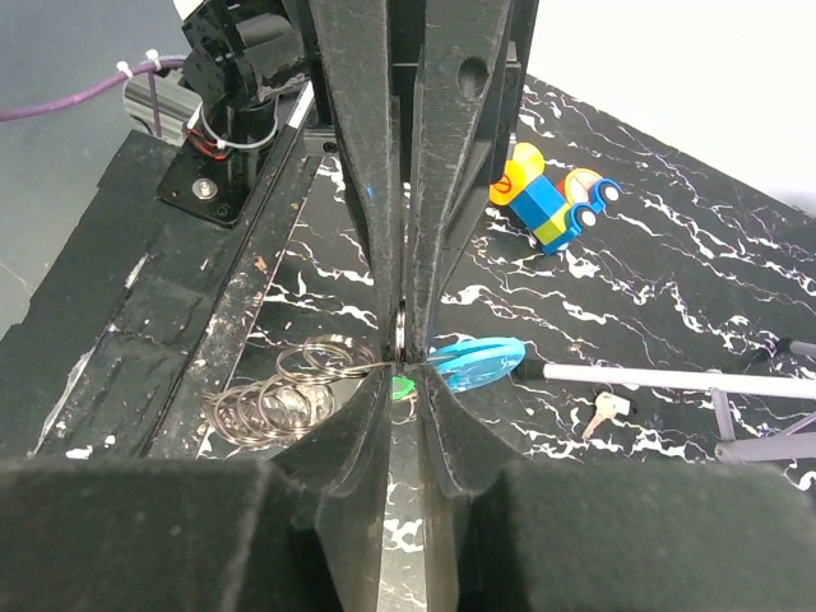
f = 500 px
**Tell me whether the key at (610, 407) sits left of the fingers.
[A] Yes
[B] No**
[B] No

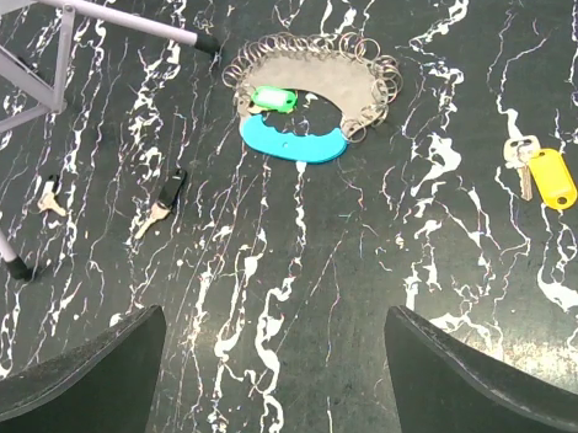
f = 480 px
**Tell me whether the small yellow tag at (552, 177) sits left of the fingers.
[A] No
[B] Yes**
[A] No

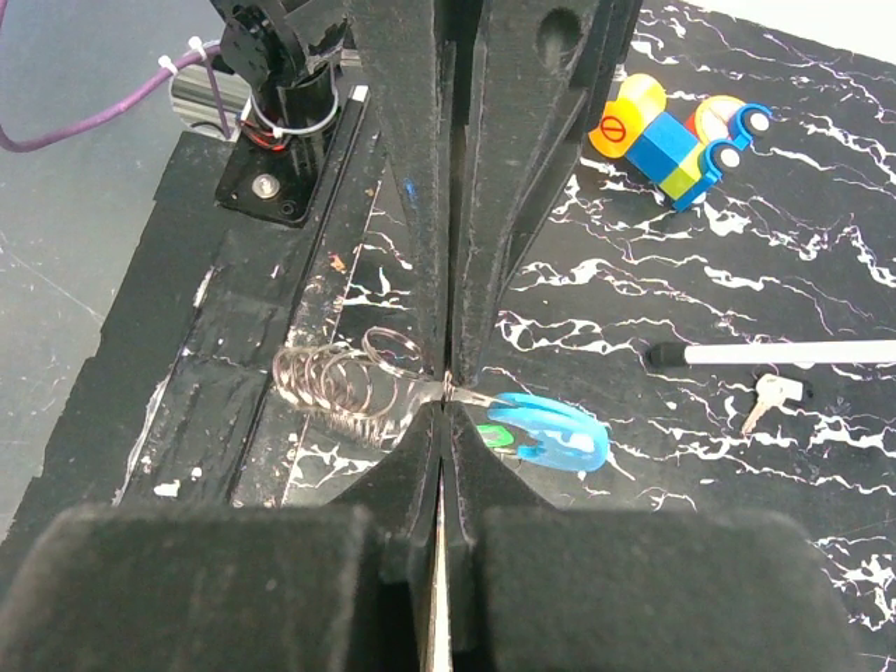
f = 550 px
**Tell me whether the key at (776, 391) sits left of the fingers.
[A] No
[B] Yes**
[A] No

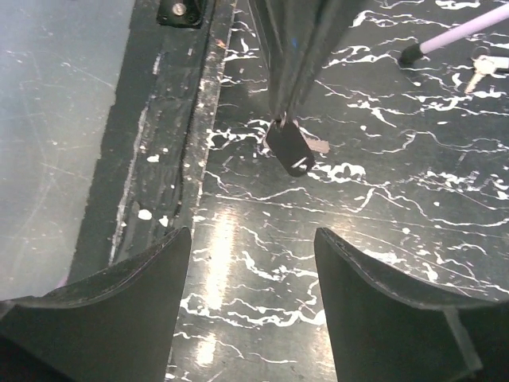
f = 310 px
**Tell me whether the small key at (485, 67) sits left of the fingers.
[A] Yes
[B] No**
[B] No

